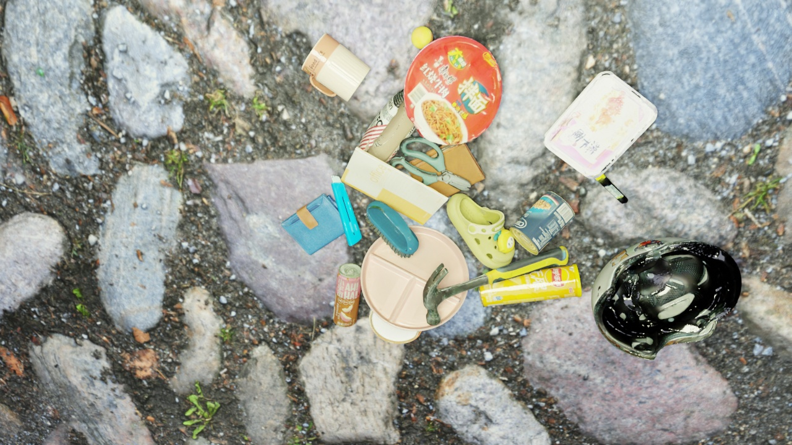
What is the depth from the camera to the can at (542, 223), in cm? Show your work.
Edge pixels: (564, 199), (520, 244)
Real size across the view ≈ 12.6 cm
Apparent size = sqrt((564 - 520)^2 + (244 - 199)^2) = 63 px
Focal length ≈ 570 px
Depth = focal length * real size / apparent size = 570 * 12.6 / 63 = 114.0 cm
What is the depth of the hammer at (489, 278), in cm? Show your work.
Edge pixels: (426, 315), (566, 249)
Real size across the view ≈ 31.7 cm
Apparent size = sqrt((566 - 426)^2 + (315 - 249)^2) = 155 px
Depth = focal length * real size / apparent size = 570 * 31.7 / 155 = 116.6 cm
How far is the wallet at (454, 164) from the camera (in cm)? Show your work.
Edge pixels: (429, 186), (475, 158)
Real size across the view ≈ 11.0 cm
Apparent size = sqrt((475 - 429)^2 + (186 - 158)^2) = 54 px
Depth = focal length * real size / apparent size = 570 * 11.0 / 54 = 116.1 cm
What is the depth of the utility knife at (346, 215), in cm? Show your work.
Edge pixels: (334, 175), (355, 243)
Real size across the view ≈ 15.4 cm
Apparent size = sqrt((355 - 334)^2 + (243 - 175)^2) = 71 px
Depth = focal length * real size / apparent size = 570 * 15.4 / 71 = 123.6 cm
